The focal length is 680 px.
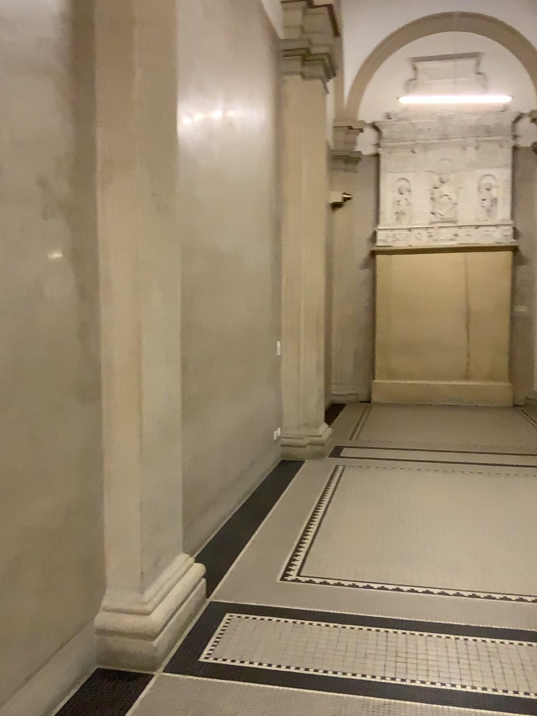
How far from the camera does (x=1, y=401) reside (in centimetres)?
222

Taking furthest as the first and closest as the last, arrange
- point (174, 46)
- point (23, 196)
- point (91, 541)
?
1. point (174, 46)
2. point (91, 541)
3. point (23, 196)

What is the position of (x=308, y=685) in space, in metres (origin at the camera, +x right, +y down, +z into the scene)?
(0.16, 1.31, 2.72)

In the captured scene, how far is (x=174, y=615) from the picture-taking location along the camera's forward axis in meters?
3.14

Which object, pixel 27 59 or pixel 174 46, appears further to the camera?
pixel 174 46

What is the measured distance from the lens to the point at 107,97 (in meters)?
2.83

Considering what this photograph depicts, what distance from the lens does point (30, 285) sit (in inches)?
93.8

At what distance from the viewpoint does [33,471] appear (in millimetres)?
2415

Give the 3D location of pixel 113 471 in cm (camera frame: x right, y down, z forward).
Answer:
(-67, 49, 293)

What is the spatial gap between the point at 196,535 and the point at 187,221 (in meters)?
1.96

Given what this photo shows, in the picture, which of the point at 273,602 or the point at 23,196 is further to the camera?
the point at 273,602

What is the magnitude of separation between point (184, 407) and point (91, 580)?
1.44 metres

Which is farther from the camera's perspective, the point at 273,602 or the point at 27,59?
the point at 273,602

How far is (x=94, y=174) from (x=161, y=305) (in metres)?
0.67

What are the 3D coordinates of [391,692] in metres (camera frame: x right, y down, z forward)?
(0.48, 1.31, 2.67)

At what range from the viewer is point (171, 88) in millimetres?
3253

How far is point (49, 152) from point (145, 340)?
91cm

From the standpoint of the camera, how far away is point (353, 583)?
3.76 meters

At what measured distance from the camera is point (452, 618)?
3327mm

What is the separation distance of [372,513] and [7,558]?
10.4 feet

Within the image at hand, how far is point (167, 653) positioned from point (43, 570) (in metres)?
0.80

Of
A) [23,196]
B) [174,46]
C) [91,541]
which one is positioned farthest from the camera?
[174,46]

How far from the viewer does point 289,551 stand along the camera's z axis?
13.9 feet
